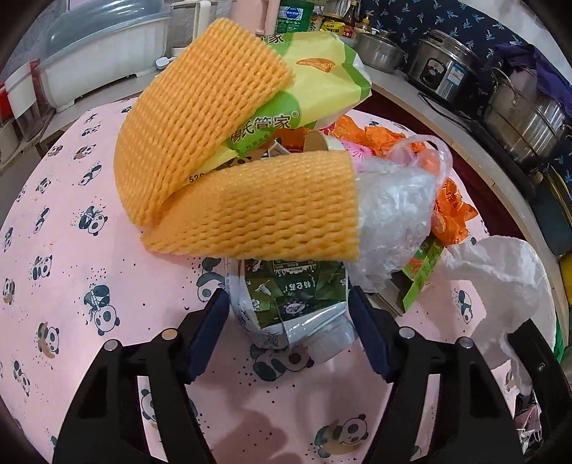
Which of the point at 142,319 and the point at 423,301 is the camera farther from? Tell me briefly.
The point at 423,301 sits farther back.
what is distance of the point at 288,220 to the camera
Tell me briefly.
Roughly 0.092m.
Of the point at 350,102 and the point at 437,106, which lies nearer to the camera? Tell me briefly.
It's the point at 350,102.
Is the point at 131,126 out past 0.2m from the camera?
no
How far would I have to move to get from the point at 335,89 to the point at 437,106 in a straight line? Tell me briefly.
Just about 0.586m.
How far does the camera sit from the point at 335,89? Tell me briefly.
0.110m, roughly.
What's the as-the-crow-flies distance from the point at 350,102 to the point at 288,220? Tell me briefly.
About 0.089m, straight-line.
